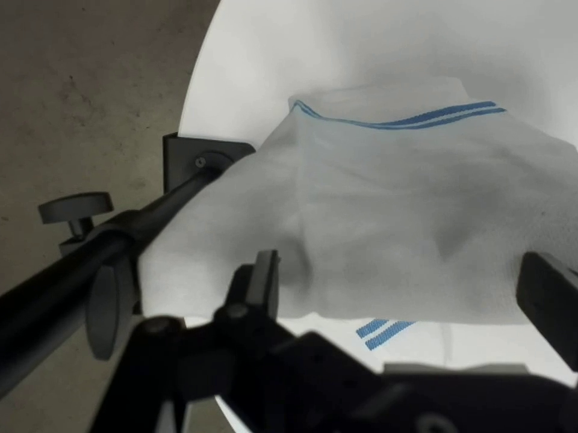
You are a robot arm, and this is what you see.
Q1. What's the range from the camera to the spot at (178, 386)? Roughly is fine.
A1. 10 cm.

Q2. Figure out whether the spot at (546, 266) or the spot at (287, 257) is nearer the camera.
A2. The spot at (546, 266).

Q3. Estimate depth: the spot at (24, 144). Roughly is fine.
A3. 123 cm.

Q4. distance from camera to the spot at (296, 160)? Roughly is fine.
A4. 21 cm.

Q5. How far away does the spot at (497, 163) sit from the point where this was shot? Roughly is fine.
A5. 19 cm.

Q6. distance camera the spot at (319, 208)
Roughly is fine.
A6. 18 cm.

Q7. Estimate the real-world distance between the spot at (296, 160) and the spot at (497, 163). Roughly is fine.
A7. 9 cm.

